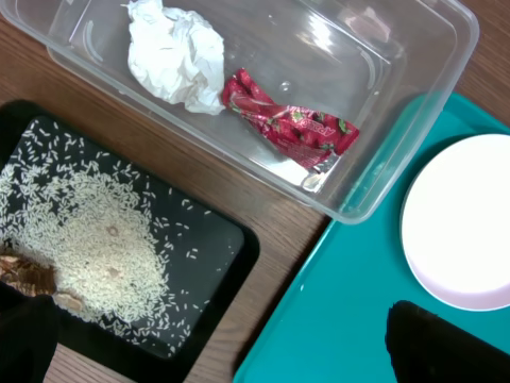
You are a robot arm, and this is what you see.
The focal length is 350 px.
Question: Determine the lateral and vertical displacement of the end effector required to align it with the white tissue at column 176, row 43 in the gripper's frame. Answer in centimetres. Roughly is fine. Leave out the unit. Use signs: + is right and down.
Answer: -4, -6

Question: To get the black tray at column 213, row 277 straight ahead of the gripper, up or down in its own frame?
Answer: down

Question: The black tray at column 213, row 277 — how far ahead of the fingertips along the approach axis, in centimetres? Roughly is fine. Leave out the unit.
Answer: 22

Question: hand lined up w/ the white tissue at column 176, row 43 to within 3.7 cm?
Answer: Nope

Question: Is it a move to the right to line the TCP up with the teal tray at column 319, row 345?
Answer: Yep

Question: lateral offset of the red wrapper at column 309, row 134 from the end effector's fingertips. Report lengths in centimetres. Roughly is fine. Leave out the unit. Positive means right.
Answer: 8

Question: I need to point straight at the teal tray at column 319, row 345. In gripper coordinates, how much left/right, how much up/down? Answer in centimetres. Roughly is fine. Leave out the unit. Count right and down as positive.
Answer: 10, 25

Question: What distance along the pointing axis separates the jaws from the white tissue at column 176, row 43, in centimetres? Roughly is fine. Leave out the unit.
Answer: 26

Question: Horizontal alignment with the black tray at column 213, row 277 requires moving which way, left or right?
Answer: left

